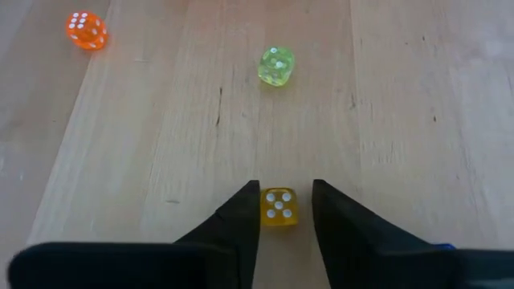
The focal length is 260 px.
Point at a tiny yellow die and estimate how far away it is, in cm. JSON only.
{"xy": [279, 201], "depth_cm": 10.2}
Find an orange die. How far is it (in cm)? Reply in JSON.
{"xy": [86, 30], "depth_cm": 12.6}
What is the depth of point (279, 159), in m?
0.11
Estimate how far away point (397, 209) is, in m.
0.11
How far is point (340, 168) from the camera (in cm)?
11.1
